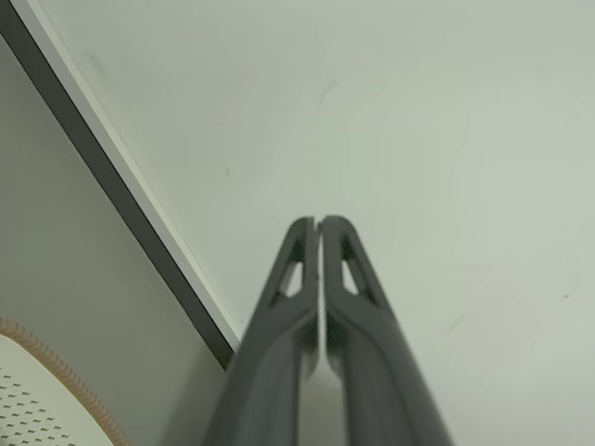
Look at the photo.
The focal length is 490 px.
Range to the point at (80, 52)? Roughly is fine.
24in
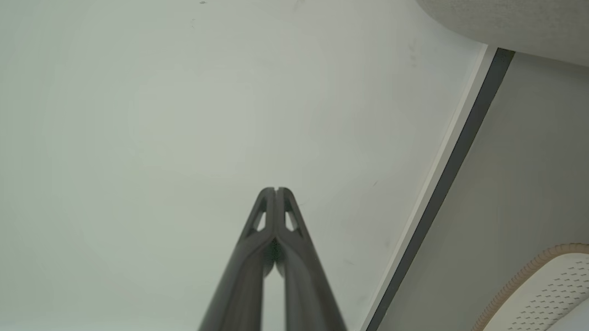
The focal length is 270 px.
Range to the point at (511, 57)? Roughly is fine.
21in
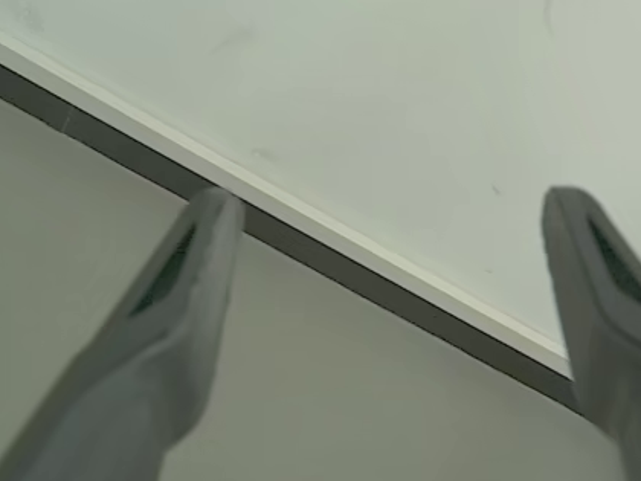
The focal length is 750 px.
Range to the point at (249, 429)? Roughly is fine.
26in
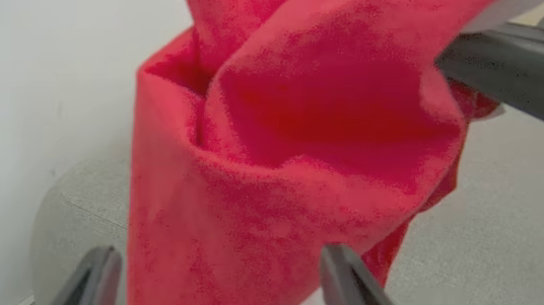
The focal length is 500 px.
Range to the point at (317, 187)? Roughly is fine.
6in
